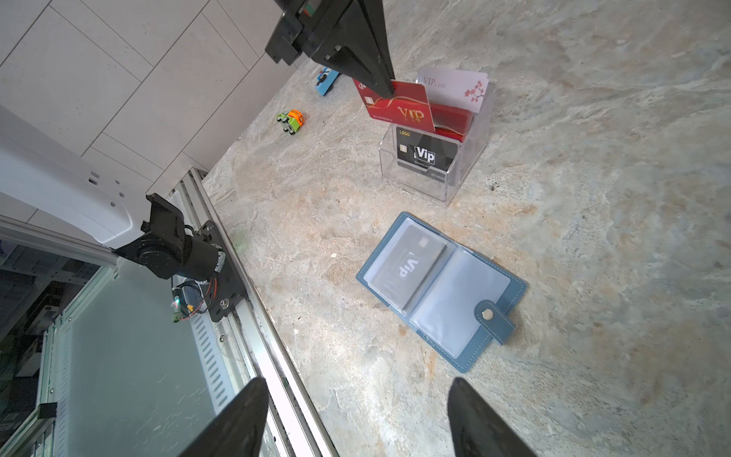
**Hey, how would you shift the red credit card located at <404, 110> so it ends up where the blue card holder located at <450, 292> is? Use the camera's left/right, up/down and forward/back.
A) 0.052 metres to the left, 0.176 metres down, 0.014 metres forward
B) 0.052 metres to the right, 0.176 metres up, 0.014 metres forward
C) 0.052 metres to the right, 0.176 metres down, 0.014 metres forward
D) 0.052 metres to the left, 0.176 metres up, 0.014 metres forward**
C

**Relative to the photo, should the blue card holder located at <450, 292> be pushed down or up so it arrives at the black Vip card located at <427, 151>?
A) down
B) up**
B

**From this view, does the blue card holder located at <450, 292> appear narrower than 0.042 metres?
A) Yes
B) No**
B

